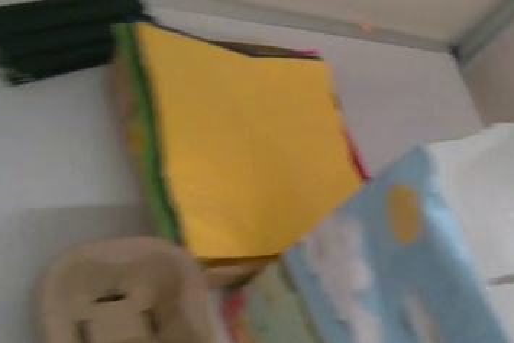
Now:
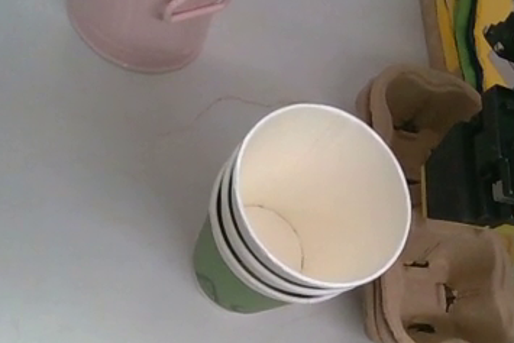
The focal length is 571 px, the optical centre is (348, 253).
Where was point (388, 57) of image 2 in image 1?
[87, 206]
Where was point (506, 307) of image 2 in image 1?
out of view
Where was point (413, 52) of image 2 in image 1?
[117, 192]
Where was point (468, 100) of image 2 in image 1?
[167, 256]
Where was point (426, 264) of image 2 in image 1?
out of view
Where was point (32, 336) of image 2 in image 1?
out of view
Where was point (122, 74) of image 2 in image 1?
out of view
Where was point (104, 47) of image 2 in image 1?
out of view
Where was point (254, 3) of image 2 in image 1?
out of view
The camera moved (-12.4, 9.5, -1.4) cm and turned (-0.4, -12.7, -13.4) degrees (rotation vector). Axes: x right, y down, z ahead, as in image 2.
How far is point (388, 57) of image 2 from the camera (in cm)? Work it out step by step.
Match in image 1: (87, 206)
Lens distortion: small
Corrected for the turn = (87, 206) rotated by (0.4, 12.7, 13.4) degrees = (244, 164)
Parallax in x = 244 - 388 = -144 px
Pixels from centre = 244 - 348 = -104 px
Depth = (focal length * move right - pixels from centre * move ahead) / parallax = (571 * (-12.4) - (-104) * (-1.4)) / (-144) = (-7080.4 - 145.6) / (-144) = -7226 / (-144) = 50.2 cm
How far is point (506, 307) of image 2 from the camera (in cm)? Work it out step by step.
Match in image 1: out of view, so can't triangulate
Depth by eye: about 38.8 cm
